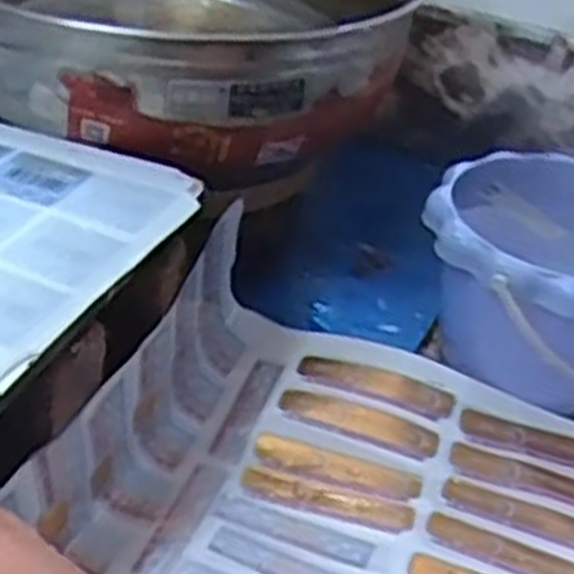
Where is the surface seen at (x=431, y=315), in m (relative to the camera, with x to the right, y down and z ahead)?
(0.095, 0.019, 0.678)

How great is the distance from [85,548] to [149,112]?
0.747 feet

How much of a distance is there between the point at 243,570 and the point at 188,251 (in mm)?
168

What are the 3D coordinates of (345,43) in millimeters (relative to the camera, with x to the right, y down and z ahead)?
(31, -130, 552)

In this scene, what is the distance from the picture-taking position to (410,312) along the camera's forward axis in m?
0.689

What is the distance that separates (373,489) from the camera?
549 millimetres

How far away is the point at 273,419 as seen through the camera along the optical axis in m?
0.577

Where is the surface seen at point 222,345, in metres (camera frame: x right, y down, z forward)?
(-0.039, 0.035, 0.615)

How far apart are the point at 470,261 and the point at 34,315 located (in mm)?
253

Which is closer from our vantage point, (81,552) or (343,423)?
(81,552)

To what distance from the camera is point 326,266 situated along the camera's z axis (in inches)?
28.64

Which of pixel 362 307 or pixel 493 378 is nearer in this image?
pixel 493 378

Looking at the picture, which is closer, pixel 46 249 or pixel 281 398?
pixel 46 249

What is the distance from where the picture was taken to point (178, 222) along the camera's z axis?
498 mm

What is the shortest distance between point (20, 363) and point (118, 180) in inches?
5.98

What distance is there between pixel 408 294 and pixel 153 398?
0.237 meters

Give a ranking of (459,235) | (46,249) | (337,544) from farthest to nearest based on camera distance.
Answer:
1. (459,235)
2. (337,544)
3. (46,249)

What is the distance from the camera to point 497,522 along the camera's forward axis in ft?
1.773

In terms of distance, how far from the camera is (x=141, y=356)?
0.496m

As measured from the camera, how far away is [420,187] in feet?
2.776

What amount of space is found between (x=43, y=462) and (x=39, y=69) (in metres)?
0.214

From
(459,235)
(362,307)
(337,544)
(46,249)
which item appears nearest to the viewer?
(46,249)

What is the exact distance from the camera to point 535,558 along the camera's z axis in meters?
0.522
